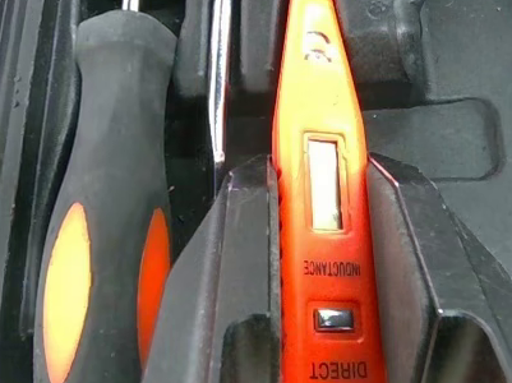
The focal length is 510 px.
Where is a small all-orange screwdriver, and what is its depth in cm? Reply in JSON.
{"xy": [316, 171], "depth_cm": 8.9}
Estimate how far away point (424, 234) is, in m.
0.070
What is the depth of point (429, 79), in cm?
12.3
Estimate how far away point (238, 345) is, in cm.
5.9
